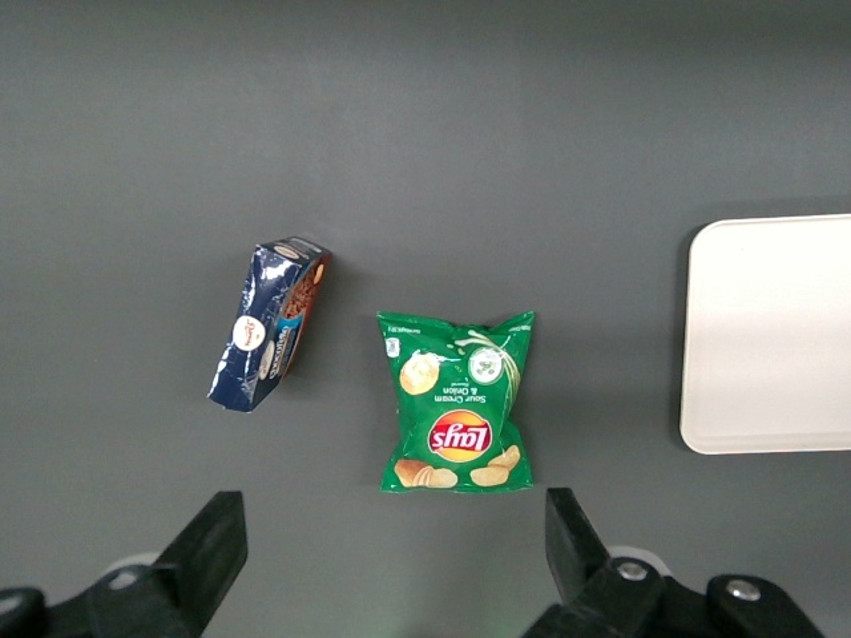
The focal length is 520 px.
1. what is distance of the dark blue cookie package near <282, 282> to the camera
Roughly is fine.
448 millimeters
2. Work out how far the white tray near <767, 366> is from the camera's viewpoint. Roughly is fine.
565 millimeters
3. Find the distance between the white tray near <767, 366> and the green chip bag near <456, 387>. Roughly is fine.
350 millimeters
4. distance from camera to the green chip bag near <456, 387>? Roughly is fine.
516 millimeters
